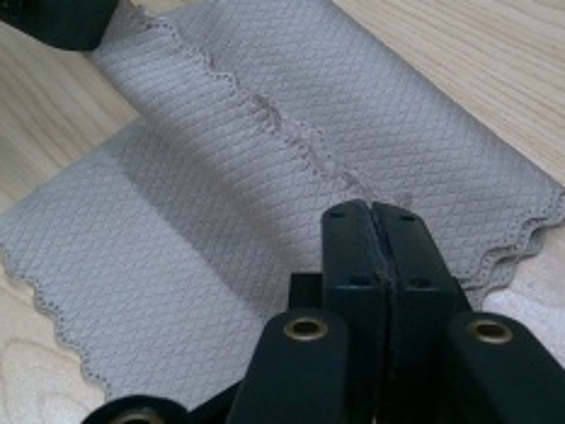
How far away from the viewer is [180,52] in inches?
5.89

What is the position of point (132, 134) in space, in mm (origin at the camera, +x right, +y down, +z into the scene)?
(-52, -27, 189)

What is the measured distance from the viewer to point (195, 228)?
16.7cm

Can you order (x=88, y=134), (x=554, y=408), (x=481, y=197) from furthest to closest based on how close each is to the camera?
(x=88, y=134), (x=481, y=197), (x=554, y=408)

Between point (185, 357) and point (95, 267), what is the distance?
0.043 meters

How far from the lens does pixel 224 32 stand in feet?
0.553

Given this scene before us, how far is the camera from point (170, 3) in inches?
8.81

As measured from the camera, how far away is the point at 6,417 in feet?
0.480

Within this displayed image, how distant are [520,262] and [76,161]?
147mm

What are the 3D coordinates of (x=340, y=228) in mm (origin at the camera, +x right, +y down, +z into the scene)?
(10, 3, 89)

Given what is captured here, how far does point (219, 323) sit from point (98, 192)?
0.064m

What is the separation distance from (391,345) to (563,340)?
83mm

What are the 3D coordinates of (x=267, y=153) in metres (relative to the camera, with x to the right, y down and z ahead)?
(-0.003, -0.012, 0.110)

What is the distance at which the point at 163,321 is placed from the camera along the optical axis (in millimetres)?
153

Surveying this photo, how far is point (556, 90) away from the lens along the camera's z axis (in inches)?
6.78

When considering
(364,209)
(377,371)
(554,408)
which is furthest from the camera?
(364,209)

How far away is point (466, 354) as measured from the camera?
6.3 cm

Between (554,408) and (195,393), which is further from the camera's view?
(195,393)

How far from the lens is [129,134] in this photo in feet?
0.620

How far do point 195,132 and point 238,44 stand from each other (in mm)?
55

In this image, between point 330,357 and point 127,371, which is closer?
point 330,357

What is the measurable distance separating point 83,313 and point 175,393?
4.0cm

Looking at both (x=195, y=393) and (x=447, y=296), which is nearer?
(x=447, y=296)
